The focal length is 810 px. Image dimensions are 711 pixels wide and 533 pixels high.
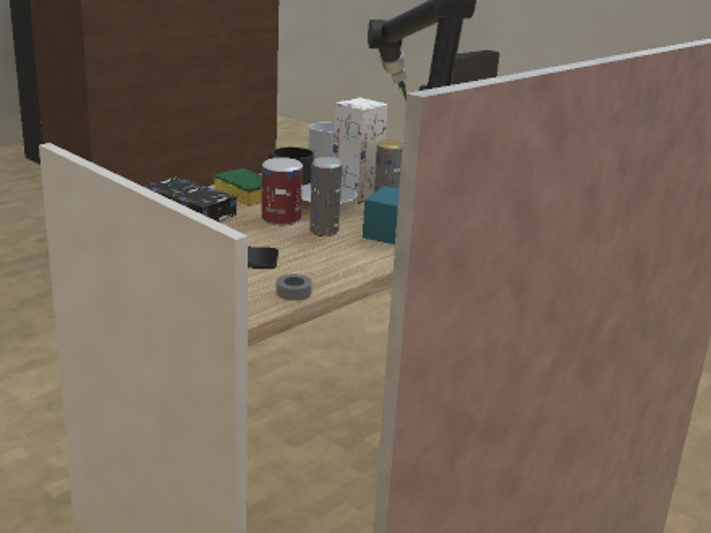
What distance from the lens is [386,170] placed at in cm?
154.3

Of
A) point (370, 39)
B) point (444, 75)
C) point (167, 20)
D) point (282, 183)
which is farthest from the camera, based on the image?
point (167, 20)

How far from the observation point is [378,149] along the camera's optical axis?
1540 mm

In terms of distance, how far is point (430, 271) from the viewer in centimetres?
87.2

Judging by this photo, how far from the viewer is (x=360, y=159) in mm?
1577

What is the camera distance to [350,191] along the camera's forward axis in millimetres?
1604

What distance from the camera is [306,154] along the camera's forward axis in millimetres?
1654

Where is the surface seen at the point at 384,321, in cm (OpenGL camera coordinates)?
(10.0, -18.8, -281.5)

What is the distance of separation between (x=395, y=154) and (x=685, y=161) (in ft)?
1.663

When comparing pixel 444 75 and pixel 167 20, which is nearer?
pixel 444 75

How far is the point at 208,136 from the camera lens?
9.385ft

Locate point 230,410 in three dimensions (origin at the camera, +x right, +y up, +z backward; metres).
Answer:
(-0.177, -0.204, -1.159)

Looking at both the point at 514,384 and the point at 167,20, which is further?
the point at 167,20

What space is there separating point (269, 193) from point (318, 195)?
0.334 feet

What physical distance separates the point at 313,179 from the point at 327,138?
1.053 ft

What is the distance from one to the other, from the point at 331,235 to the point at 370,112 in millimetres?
272

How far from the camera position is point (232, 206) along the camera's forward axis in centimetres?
150.6
